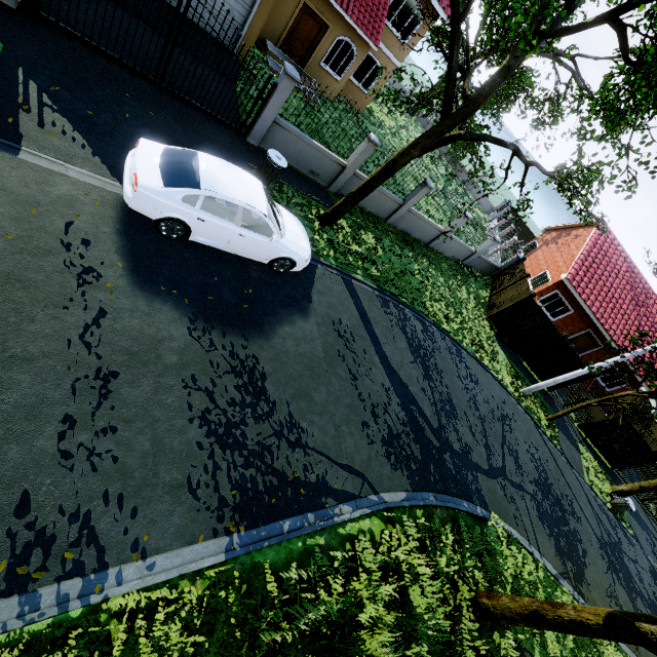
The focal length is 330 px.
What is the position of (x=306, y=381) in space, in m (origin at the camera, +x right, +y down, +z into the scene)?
(-0.52, 1.24, 7.68)

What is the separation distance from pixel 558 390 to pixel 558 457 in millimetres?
6570

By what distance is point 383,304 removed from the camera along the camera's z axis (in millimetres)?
11883

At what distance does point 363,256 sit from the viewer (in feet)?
40.4

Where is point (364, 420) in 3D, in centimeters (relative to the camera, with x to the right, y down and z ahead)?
(93, 233, 834)

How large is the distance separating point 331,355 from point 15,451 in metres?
6.11

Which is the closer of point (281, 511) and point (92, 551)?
point (92, 551)

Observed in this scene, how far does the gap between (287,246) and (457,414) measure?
822 centimetres

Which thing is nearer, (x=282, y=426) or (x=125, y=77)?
(x=282, y=426)

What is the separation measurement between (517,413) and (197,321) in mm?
15004

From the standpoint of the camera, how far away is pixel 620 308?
22109mm

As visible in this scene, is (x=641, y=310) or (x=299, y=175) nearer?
(x=299, y=175)

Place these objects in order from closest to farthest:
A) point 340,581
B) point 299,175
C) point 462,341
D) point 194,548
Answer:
point 194,548, point 340,581, point 299,175, point 462,341

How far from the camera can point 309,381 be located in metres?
7.74

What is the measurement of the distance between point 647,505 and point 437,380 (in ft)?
74.3

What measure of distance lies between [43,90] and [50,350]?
5.75 meters

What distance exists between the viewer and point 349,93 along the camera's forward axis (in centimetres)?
2008

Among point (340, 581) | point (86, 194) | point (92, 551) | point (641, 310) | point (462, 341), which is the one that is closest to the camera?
point (92, 551)

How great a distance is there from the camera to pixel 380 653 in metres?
5.54

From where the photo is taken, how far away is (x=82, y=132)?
6832mm

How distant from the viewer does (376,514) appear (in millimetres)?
7215

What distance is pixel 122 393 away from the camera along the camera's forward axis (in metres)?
5.09

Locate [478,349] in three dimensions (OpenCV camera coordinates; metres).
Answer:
(7.16, 1.00, 15.63)
